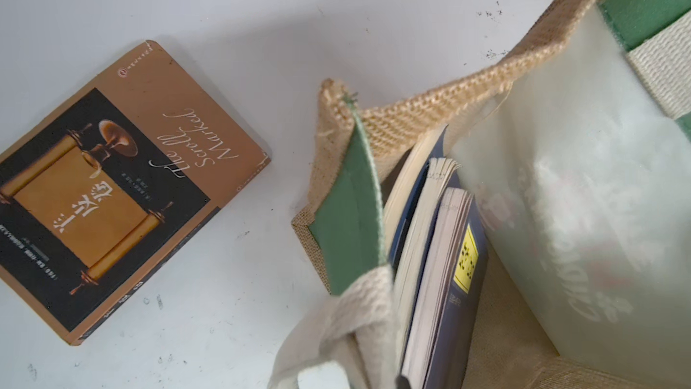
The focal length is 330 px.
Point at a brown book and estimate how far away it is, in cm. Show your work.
Location: (93, 198)
Opposite edges: (41, 122), (169, 256)
Apparent size = √((169 − 41)² + (256 − 122)²) = 185 px
Physical size ≈ 15.0 cm
Depth = focal length × physical size ÷ apparent size = 330 × 15.0 ÷ 185 = 26.8 cm
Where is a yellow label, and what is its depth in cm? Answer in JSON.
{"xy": [468, 257], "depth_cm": 21.1}
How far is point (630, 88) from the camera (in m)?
0.16
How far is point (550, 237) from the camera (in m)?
0.21
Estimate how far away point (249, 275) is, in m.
0.30
